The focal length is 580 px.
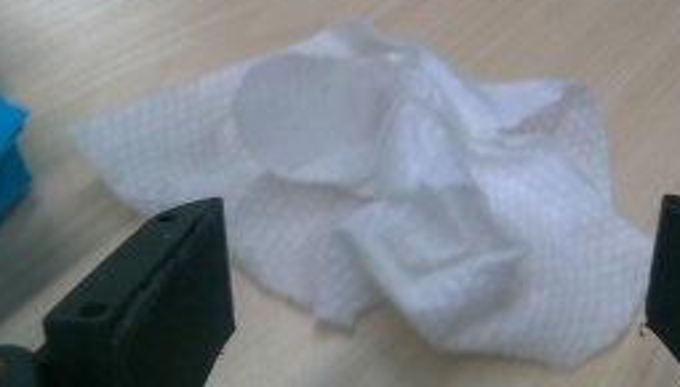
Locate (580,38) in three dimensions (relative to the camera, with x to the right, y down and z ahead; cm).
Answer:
(9.2, -5.9, 21.5)

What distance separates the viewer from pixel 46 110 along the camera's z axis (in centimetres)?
18.5

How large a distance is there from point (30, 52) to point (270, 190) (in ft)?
0.33

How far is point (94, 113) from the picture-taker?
18.5cm

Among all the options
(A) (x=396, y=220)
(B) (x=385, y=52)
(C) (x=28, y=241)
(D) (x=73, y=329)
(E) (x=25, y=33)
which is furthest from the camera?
(E) (x=25, y=33)

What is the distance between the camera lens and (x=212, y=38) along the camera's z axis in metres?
0.21

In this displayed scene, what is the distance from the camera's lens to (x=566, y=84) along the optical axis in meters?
0.17

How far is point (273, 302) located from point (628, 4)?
18.9 cm

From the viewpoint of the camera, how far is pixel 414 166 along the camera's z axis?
13.6 cm

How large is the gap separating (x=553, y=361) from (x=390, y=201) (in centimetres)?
5.8

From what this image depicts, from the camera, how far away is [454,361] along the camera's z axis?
0.14 metres

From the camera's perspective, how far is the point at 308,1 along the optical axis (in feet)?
0.72

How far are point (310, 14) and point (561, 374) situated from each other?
0.494 feet

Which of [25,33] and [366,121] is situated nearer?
[366,121]

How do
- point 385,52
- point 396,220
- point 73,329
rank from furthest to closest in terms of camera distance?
point 385,52 → point 396,220 → point 73,329

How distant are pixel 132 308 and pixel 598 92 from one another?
0.18 meters

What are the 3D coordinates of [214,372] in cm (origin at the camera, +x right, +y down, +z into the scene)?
(-2.9, 4.2, 13.9)

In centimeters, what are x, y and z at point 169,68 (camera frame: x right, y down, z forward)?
(-5.6, -4.2, 19.7)

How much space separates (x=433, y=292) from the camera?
5.00 inches

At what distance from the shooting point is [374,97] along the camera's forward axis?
15.9 centimetres

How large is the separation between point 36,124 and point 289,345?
10.6 cm

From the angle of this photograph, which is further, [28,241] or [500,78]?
[500,78]

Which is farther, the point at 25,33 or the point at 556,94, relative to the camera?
the point at 25,33
